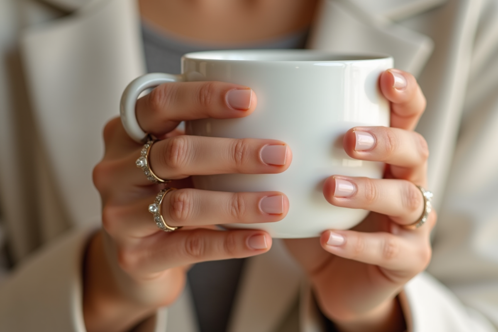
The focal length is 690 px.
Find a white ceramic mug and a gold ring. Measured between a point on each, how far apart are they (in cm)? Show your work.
White ceramic mug: pixel (296, 121), depth ≈ 29.2 cm
Gold ring: pixel (147, 162), depth ≈ 32.0 cm
Offset in the image plane ≈ 7.0 cm
Depth offset = 32.0 − 29.2 = 2.8 cm
Straight-line distance = √(offset in the image plane² + depth offset²) = √(7.0² + 2.8²) = 7.5 cm
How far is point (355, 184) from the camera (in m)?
0.306
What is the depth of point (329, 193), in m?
0.298
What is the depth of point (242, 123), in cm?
29.8
